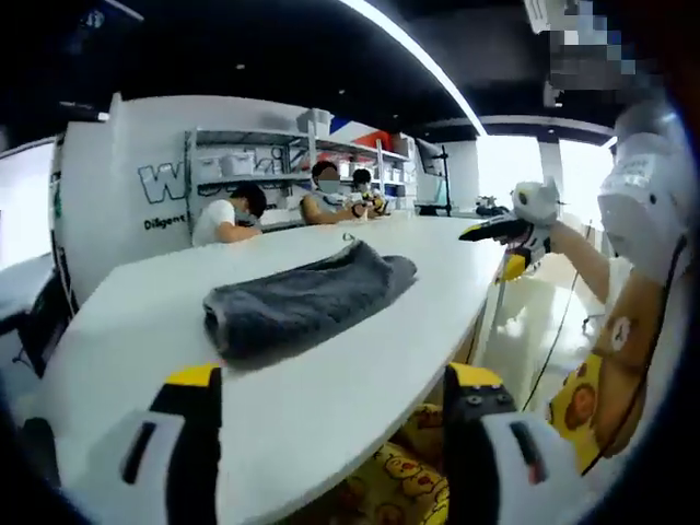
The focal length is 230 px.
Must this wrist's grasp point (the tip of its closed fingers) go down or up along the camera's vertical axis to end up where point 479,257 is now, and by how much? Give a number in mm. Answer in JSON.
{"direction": "up", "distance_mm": 67}

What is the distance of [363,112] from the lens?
423.3 centimetres

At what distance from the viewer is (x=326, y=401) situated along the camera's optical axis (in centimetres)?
16.4

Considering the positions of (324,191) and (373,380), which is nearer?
(373,380)

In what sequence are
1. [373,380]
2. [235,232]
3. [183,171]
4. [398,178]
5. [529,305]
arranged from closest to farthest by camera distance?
[373,380], [235,232], [529,305], [183,171], [398,178]

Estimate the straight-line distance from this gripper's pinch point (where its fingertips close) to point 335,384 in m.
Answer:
0.084

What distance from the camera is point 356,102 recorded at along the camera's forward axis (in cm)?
377.6

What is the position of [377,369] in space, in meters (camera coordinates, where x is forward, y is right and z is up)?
(0.203, 0.033, -0.101)

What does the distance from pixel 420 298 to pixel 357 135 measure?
5.321m

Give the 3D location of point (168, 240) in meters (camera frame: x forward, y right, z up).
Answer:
(2.226, -2.140, 0.286)

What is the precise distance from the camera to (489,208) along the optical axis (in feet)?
9.979

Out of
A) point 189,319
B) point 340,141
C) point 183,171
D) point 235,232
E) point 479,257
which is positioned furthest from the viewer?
point 340,141

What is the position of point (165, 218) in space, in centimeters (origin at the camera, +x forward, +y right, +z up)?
(214.3, -215.3, 54.7)

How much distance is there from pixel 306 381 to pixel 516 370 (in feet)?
5.205

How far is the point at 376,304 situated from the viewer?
0.329 meters

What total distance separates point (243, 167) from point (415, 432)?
2612 mm

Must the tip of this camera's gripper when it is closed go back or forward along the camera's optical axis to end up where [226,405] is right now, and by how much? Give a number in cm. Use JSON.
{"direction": "forward", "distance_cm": 2.6}

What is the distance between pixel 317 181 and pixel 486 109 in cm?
499.2

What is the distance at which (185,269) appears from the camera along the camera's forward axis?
597 mm

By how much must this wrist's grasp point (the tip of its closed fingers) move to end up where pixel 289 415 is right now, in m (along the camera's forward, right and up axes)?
(0.025, -0.040, -0.068)

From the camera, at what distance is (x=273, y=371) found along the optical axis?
20.1cm

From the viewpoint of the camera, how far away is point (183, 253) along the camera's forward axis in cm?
88.6

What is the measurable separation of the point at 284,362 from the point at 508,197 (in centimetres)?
692.0

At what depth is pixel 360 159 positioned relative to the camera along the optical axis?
460.0 centimetres

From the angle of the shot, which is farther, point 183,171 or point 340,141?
point 340,141

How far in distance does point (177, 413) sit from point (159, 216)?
3007 millimetres

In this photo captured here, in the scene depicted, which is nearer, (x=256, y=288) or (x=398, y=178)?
(x=256, y=288)
